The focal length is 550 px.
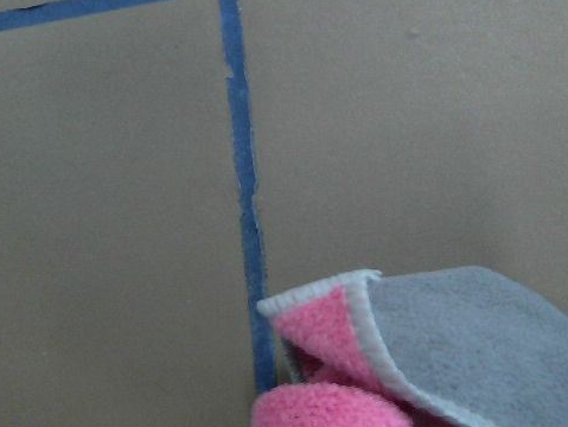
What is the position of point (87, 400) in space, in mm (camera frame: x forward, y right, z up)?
(247, -88, -83)

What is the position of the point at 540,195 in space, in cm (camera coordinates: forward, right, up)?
(22.5, 10.7, 0.8)

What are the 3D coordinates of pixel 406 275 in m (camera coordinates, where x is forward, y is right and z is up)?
(0.227, 0.051, -0.026)

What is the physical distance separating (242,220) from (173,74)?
2.99 inches

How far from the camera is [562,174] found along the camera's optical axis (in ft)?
0.738

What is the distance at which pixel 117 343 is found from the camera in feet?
0.812

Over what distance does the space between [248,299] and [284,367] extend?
0.033 m

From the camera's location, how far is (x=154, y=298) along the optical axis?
0.811ft

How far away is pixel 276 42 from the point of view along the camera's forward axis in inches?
9.94

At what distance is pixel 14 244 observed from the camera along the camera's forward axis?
0.262 metres

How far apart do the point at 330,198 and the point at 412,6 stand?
0.305ft

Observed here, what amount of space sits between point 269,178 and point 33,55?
131mm

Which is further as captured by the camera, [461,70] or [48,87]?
[48,87]

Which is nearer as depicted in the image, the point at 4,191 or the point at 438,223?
the point at 438,223

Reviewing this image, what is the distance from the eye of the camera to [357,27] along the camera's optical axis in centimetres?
24.7

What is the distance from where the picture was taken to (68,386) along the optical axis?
249 mm

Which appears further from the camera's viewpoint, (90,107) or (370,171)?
(90,107)

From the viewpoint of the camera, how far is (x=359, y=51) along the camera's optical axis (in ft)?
0.806

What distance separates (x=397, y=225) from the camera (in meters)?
0.233

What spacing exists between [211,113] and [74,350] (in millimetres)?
124

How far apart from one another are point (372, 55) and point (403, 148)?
4.5cm
